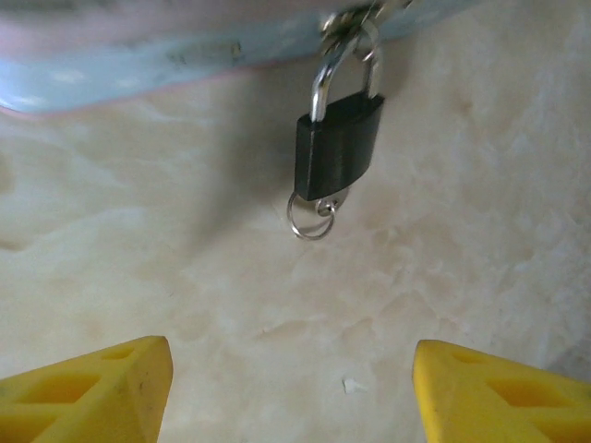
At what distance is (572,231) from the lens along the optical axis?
0.923 feet

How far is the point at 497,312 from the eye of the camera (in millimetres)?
228

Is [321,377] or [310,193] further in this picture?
[321,377]

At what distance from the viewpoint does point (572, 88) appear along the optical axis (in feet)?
0.865

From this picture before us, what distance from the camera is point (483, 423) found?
2.43 inches

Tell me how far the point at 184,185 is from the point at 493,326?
210 millimetres

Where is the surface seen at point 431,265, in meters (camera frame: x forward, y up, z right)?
(0.189, -0.023, 0.073)

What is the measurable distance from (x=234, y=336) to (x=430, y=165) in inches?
4.98

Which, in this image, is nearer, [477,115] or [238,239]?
[238,239]

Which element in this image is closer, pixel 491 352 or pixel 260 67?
pixel 260 67

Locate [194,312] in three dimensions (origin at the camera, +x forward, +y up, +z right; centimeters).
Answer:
(12.2, -3.1, -3.3)

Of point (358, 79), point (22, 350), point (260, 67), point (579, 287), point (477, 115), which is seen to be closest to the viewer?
point (22, 350)

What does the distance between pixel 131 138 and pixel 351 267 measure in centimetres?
10.1

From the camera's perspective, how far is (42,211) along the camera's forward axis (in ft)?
0.320

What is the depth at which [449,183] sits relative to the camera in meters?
0.192

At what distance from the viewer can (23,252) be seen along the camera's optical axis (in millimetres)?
96

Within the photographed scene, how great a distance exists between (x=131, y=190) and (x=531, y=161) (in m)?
0.247

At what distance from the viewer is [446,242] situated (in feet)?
0.639

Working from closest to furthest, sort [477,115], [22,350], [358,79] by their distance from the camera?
[22,350] → [358,79] → [477,115]

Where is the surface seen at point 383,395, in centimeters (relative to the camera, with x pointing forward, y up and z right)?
(17.6, -8.5, 4.5)

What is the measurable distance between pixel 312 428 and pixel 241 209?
0.326 ft

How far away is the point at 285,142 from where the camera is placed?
0.449ft

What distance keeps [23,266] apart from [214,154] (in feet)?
0.207
